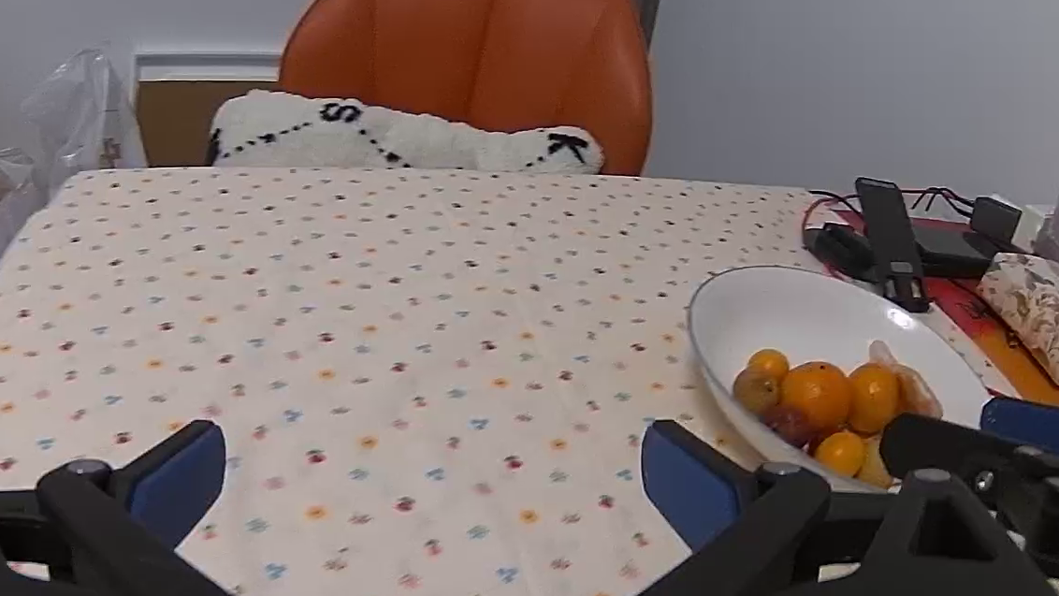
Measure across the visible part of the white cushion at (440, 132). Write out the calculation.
Actual span ≈ 46.0 cm
Opposite edges: (212, 127), (593, 137)
Apparent span = √((593 - 212)² + (137 - 127)²) = 381 px
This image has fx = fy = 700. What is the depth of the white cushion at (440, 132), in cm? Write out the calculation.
Distance from the camera = focal length × actual span / apparent span = 700 × 46.0 / 381 = 84.5 cm
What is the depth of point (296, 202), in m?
0.498
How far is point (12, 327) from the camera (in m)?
0.333
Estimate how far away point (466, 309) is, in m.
0.403
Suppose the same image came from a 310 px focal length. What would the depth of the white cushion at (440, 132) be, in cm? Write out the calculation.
Distance from the camera = focal length × actual span / apparent span = 310 × 46.0 / 381 = 37.4 cm
